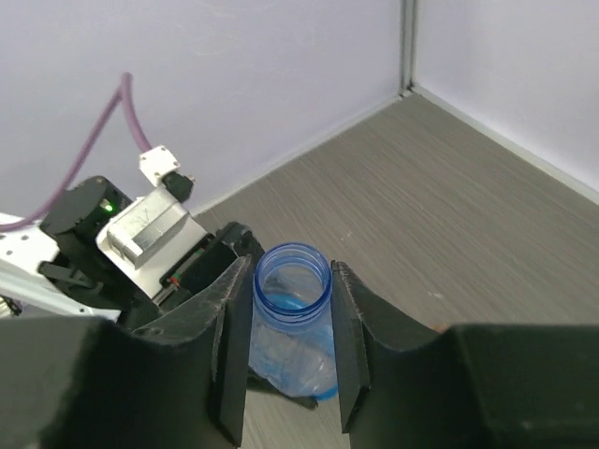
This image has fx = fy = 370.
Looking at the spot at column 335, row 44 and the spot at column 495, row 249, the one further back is the spot at column 335, row 44.
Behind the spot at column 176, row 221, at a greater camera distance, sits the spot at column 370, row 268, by 16.7 inches.
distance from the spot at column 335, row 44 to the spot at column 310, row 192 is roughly 12.5 inches
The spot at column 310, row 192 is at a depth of 30.2 inches.
